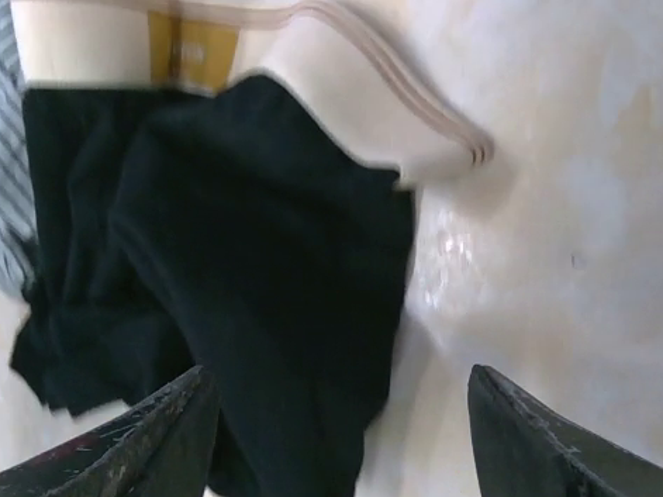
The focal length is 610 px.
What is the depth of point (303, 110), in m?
0.166
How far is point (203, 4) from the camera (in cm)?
22.9
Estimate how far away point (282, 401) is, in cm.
17.3
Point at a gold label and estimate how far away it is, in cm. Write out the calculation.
Pixel: (194, 44)
Edge pixels: (151, 47), (233, 58)
Span in the image = sqrt((233 - 151)^2 + (58 - 47)^2) = 83 px
True span: about 2.9 cm
Depth = focal length * true span / span in the image = 610 * 2.9 / 83 = 21.3 cm
